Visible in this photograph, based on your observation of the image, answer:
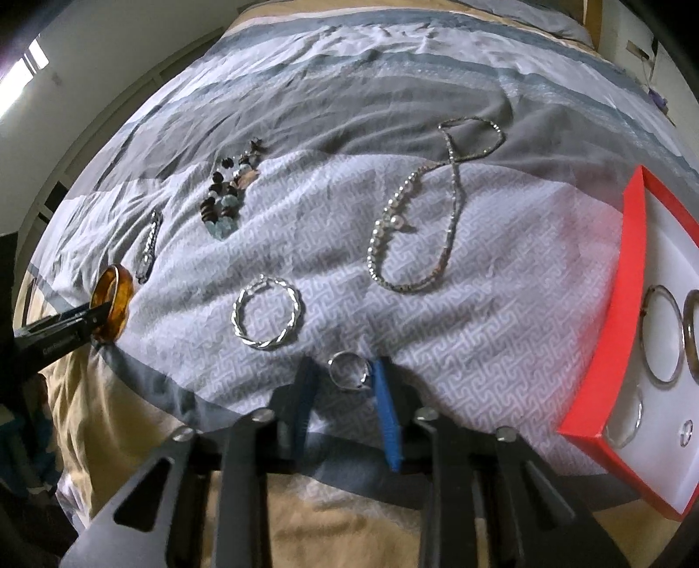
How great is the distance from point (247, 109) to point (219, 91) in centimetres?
16.9

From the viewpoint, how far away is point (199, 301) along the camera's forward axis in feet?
0.48

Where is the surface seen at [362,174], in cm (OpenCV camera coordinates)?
(1.1, -7.7, 16.1)

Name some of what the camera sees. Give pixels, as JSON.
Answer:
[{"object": "twisted silver bangle", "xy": [266, 312]}, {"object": "small silver ring", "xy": [348, 371]}, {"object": "long silver bead necklace", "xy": [419, 210]}, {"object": "red box", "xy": [629, 279]}]

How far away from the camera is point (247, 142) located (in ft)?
0.68

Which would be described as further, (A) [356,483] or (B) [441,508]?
(A) [356,483]

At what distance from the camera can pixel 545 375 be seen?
0.10 meters

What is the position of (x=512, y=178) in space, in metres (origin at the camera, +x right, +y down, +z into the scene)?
(0.111, -0.077, 0.141)

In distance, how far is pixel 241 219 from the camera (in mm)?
166

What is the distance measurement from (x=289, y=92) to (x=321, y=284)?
9.91 inches

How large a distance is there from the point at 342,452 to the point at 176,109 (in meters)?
0.56

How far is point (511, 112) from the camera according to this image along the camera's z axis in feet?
0.56

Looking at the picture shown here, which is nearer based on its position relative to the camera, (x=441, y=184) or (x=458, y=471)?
(x=458, y=471)

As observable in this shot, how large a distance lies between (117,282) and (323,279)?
0.19 meters

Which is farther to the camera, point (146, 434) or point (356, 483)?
point (146, 434)

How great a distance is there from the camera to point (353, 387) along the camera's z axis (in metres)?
0.11

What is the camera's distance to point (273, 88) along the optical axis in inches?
10.05

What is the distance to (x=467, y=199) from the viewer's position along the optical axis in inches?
5.57
